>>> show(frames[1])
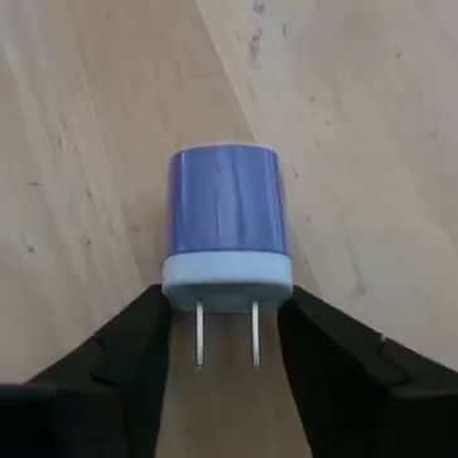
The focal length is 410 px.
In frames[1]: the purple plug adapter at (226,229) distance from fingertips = 3 centimeters
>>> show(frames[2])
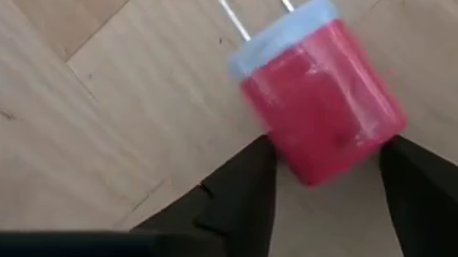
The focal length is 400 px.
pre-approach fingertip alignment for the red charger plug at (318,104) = 0 centimeters to the left / 2 centimeters up
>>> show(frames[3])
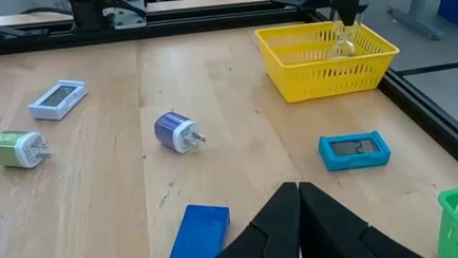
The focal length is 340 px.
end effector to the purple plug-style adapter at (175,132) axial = 21 centimeters
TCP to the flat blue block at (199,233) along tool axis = 12 centimeters
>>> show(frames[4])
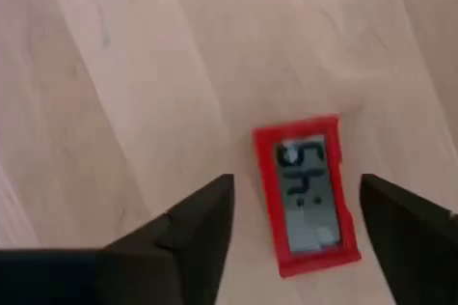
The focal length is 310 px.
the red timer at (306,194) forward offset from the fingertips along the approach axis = 2 centimeters
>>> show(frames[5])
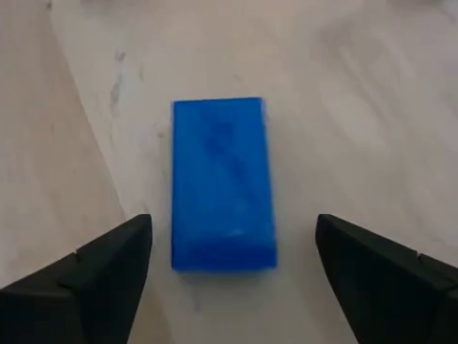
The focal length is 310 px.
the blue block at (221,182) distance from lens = 11 centimeters
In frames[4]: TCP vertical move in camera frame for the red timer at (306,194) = down
